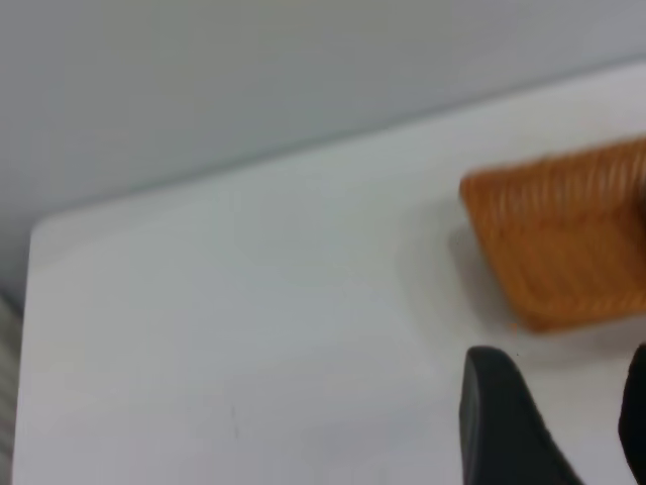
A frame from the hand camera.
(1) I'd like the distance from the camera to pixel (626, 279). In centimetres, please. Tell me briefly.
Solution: Along the camera's viewing axis, pixel (626, 279) is 63.5 cm out.
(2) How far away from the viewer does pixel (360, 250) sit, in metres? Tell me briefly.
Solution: The camera is separated from pixel (360, 250) by 0.718 m.
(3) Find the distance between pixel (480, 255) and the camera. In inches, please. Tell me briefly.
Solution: Pixel (480, 255) is at a depth of 27.3 in.
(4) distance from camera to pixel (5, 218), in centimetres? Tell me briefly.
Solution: The distance between the lens and pixel (5, 218) is 81.4 cm.
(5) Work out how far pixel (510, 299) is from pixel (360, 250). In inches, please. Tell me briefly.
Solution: The actual distance between pixel (510, 299) and pixel (360, 250) is close to 7.8 in.
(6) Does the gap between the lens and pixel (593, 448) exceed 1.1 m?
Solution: No.
